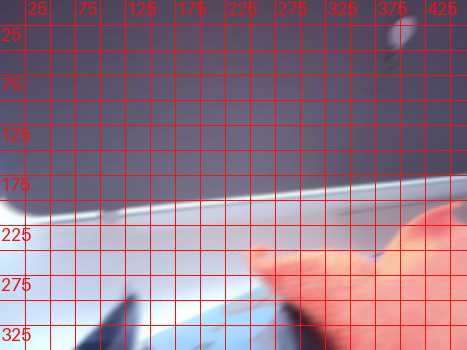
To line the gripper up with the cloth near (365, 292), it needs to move 3.8 cm to the right.
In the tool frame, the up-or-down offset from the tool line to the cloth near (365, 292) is 1.9 cm up.
